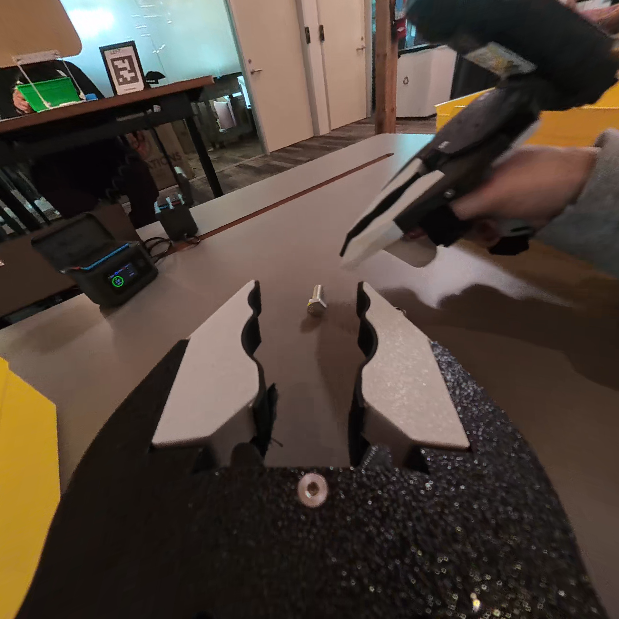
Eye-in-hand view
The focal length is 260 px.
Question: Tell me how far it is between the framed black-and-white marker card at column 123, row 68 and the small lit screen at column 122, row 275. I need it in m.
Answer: 2.4 m

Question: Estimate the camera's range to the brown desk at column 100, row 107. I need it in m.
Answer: 1.1 m

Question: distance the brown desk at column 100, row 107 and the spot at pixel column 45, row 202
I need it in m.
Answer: 2.3 m

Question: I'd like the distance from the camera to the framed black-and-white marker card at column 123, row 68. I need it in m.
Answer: 1.8 m

